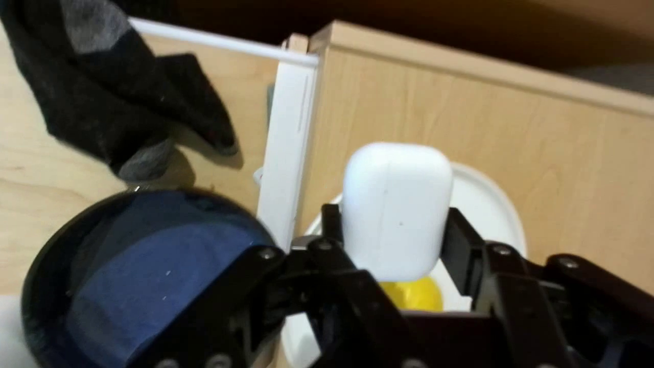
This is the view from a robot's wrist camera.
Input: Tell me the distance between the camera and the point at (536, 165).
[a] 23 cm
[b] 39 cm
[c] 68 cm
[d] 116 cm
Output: [b] 39 cm
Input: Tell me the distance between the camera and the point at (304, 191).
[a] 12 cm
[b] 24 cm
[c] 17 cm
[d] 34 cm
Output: [d] 34 cm
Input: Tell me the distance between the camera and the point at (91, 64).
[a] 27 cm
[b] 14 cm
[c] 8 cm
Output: [a] 27 cm
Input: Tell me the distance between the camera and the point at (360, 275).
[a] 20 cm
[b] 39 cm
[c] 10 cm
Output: [c] 10 cm
